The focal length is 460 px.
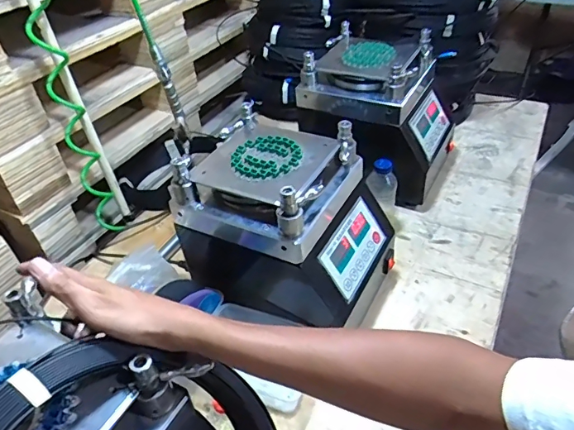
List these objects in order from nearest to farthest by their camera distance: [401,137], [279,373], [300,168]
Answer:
[279,373] → [300,168] → [401,137]

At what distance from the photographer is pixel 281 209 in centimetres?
58.1

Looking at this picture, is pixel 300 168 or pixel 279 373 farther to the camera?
pixel 300 168

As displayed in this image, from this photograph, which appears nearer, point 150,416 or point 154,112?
point 150,416

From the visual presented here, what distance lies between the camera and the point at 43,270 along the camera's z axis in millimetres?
399

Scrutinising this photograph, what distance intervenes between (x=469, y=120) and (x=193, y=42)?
29.97 inches

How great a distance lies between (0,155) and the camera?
834mm

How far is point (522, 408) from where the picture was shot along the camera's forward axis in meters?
0.304

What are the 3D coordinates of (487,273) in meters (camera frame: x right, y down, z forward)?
(0.360, 0.105, 0.830)

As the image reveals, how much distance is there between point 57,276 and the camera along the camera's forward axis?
0.400 meters

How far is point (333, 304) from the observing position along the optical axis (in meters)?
0.673

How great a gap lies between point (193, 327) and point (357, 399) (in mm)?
148

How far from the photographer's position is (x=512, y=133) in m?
1.194

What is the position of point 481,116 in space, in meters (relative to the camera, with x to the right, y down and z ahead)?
(0.531, -0.270, 1.260)

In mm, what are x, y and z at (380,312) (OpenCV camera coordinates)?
(160, 168, 793)

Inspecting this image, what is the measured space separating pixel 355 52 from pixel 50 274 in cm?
73.2

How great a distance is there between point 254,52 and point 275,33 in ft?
0.317

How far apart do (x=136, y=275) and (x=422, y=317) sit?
472 mm

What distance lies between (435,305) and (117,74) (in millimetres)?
930

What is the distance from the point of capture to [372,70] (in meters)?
0.849

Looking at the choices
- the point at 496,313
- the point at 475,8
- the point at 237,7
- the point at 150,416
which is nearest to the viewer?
the point at 150,416

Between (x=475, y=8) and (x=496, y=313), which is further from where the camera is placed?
(x=475, y=8)

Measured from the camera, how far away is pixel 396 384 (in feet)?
1.173
